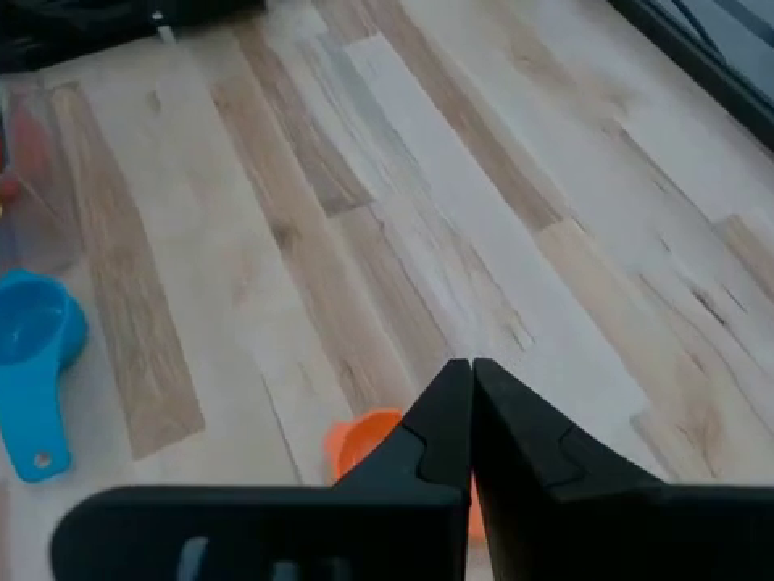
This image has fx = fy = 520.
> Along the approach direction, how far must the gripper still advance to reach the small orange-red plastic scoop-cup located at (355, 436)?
0.156 m
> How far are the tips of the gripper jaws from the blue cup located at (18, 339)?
0.377 m
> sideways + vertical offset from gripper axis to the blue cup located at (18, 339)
Left by 0.288 m / down by 0.098 m
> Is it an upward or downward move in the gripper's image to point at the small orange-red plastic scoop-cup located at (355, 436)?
Down
